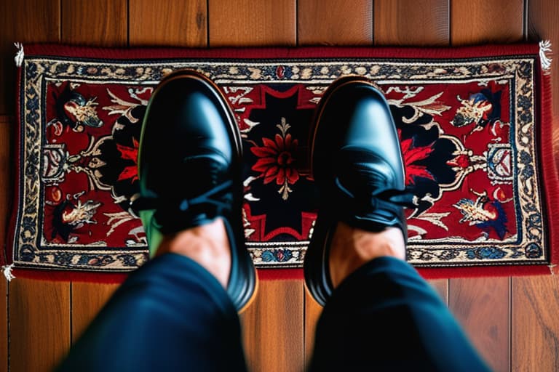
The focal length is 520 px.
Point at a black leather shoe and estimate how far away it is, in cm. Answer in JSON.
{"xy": [192, 170], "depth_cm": 59.0}
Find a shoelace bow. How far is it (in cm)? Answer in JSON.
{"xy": [186, 203], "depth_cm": 56.4}
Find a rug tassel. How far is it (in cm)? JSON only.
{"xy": [545, 56], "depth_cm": 63.6}
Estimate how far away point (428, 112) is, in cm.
63.3
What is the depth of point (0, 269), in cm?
64.5
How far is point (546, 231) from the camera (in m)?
0.639
